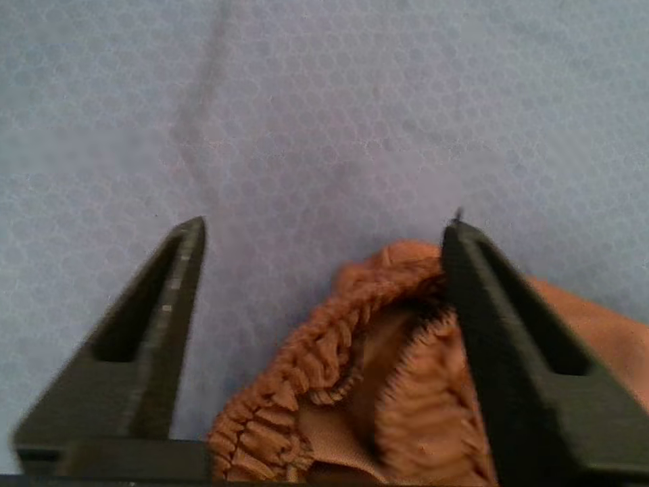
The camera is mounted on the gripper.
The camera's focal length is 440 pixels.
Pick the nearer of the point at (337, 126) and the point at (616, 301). The point at (337, 126).
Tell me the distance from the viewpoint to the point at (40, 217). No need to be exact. 0.14 metres.
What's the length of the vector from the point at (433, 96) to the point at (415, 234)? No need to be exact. 0.06 metres.
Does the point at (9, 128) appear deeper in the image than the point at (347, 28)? No.
